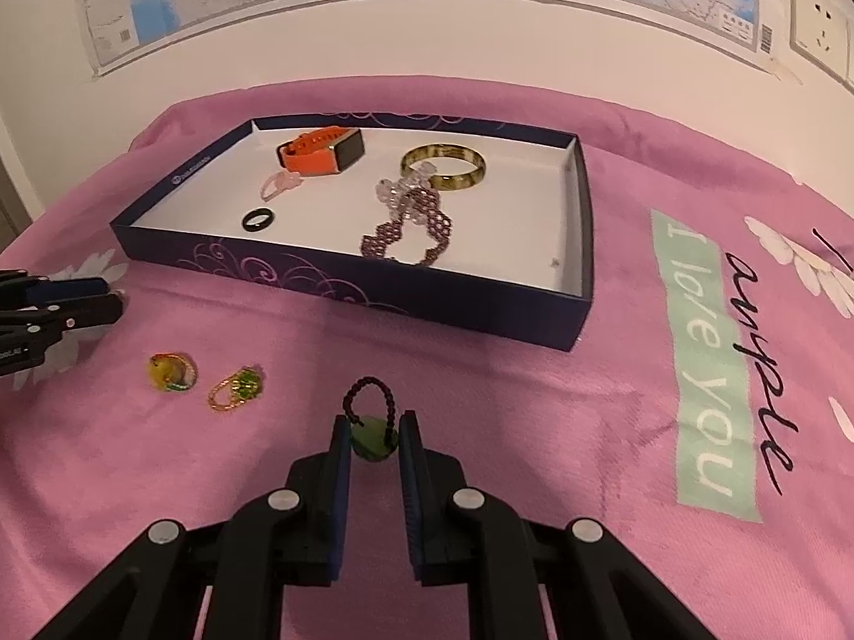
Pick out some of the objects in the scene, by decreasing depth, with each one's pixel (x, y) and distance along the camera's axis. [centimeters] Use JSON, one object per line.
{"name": "pink ring", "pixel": [283, 181], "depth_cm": 26.5}
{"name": "orange smartwatch", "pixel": [329, 150], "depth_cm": 25.9}
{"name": "black ring", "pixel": [258, 219], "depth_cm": 24.8}
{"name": "gold bangle", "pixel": [461, 181], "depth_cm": 23.9}
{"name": "purple beaded bracelet", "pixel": [426, 201], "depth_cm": 20.1}
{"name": "yellow ring", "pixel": [188, 371], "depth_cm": 16.8}
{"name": "dark blue box", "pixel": [551, 318], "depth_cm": 14.1}

